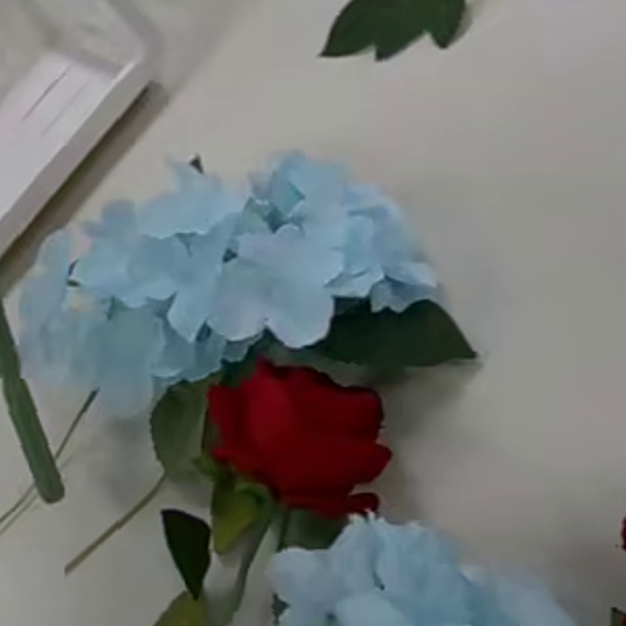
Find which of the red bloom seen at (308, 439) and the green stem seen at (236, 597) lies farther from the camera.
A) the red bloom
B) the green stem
B

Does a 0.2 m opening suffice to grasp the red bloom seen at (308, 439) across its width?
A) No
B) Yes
B

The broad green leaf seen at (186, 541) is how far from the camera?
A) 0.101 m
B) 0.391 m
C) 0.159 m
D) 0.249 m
B

